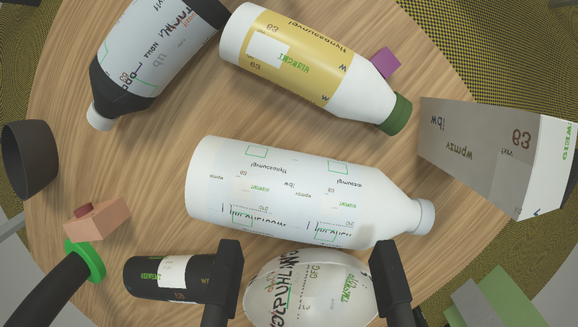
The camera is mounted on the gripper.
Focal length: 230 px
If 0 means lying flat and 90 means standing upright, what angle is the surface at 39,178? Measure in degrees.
85

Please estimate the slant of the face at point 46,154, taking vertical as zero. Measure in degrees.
9

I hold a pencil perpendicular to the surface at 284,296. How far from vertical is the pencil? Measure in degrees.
41

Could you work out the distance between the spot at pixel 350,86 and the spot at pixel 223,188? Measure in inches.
3.8

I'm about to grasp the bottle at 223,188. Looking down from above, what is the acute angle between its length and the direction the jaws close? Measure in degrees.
11

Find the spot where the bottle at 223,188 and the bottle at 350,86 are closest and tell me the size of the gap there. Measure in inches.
1.0

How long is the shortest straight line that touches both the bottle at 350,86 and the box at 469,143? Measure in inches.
0.9

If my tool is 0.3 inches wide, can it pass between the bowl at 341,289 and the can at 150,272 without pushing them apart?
Yes

